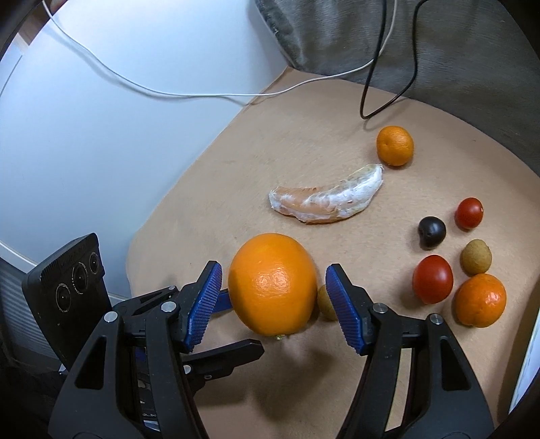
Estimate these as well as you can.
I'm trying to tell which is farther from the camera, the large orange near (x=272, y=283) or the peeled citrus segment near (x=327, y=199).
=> The peeled citrus segment.
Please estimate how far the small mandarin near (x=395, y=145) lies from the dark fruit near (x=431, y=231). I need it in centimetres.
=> 7.8 cm.
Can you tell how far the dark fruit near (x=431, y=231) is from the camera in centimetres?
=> 11.6 cm.
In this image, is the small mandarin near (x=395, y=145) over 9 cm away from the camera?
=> Yes.
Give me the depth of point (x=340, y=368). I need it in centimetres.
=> 11.4 cm.
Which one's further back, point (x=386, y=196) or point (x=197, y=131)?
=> Point (x=197, y=131).
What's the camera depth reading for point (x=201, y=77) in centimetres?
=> 25.0 cm.
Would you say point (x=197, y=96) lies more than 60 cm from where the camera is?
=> No.
